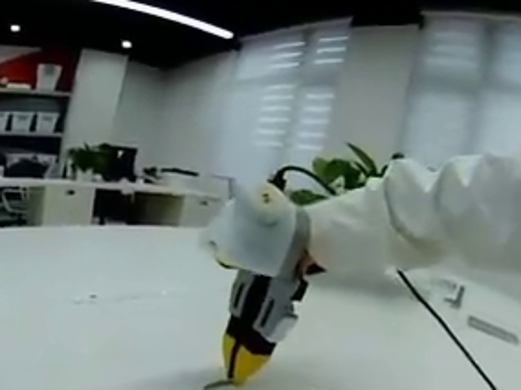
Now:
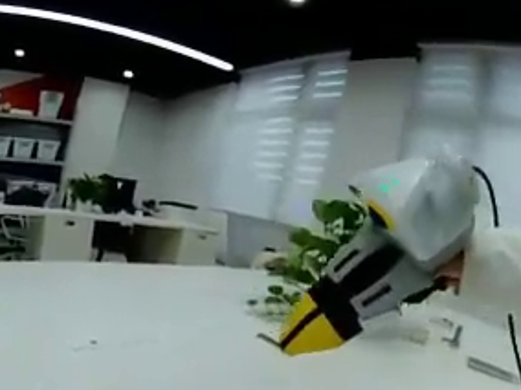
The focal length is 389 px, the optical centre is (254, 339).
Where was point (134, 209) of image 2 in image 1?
[135, 177]
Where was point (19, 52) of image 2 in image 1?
[15, 27]
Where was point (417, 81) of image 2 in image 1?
[420, 48]
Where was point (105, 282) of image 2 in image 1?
[104, 246]
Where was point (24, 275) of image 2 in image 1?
[22, 242]
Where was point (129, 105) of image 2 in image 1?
[128, 75]
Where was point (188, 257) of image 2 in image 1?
[189, 221]
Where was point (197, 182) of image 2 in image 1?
[198, 149]
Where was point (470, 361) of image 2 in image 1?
[471, 320]
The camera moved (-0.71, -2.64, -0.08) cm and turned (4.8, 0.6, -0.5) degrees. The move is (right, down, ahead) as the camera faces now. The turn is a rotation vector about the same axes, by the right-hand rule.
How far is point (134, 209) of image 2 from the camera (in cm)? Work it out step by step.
Match in image 1: (135, 177)
Lens distortion: too large to triangulate
Depth by eye ≈ 382.4 cm
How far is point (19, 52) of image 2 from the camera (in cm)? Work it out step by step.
Match in image 1: (15, 27)
Lens distortion: too large to triangulate
Depth by eye ≈ 354.6 cm
